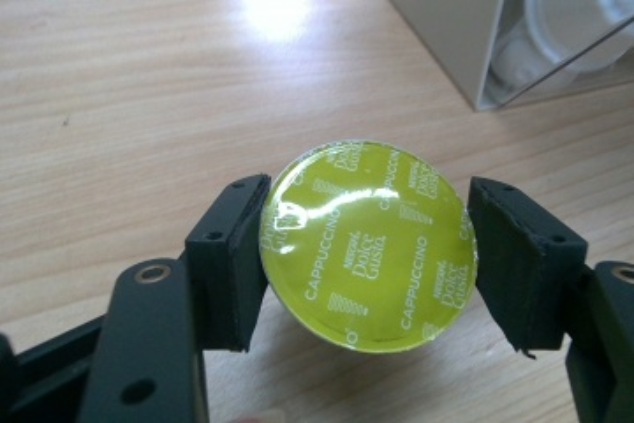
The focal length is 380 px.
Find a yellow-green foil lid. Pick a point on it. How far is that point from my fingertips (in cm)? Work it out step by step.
Where the fingertips would meet: pixel (379, 218), depth ≈ 11.2 cm
Yellow-green foil lid: pixel (368, 251), depth ≈ 8.1 cm
Forward = object depth - fingertip depth = 8.1 - 11.2 = -3.1 cm
Right of the fingertips ≈ -0.5 cm
Down from the fingertips ≈ 0.6 cm
Total distance = sqrt(forward^2 + right^2 + down^2) = sqrt((-3.1)^2 + (-0.5)^2 + 0.6^2) = 3.2 cm
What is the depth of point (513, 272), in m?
0.08
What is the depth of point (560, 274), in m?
0.07
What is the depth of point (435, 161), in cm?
17.3
